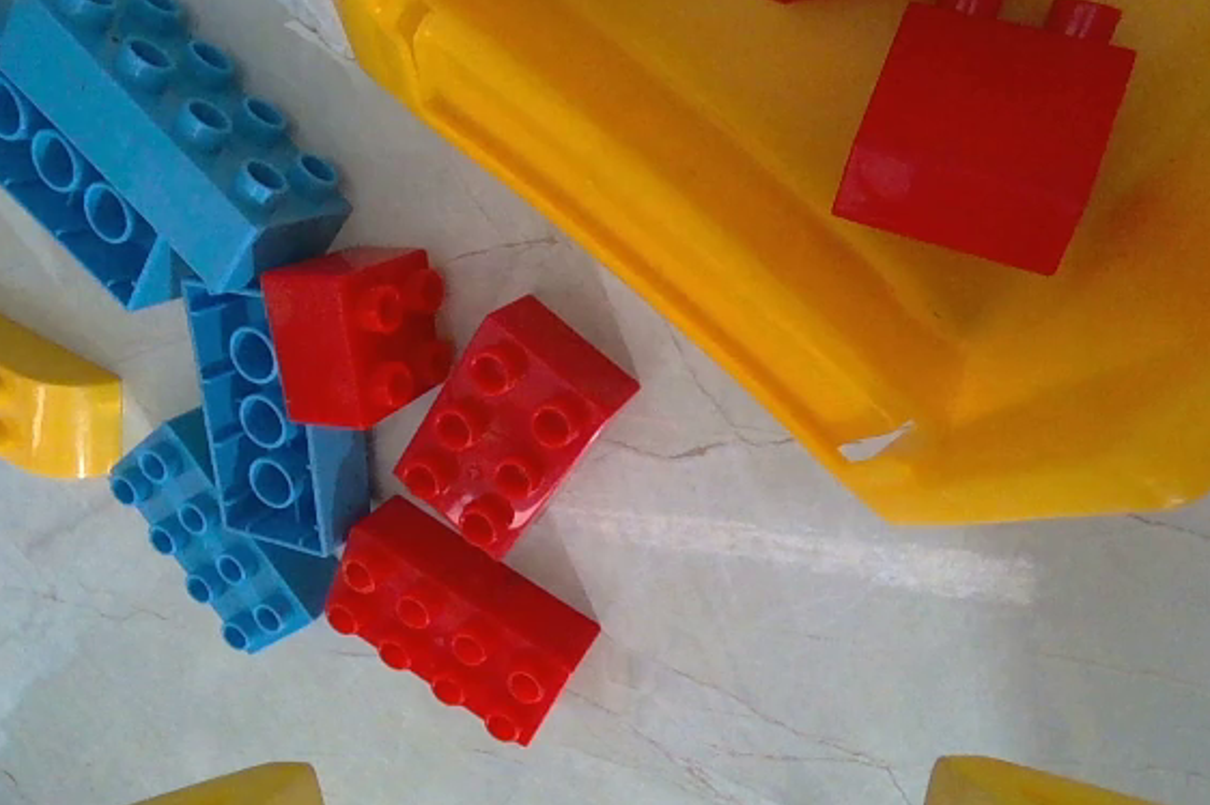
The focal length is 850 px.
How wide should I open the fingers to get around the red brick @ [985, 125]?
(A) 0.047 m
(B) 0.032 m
B
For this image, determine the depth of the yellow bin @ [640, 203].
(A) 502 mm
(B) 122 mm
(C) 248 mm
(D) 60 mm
B
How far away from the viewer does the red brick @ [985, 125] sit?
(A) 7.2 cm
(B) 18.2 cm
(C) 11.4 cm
C
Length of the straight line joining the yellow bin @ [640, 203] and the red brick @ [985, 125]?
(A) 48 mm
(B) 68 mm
A
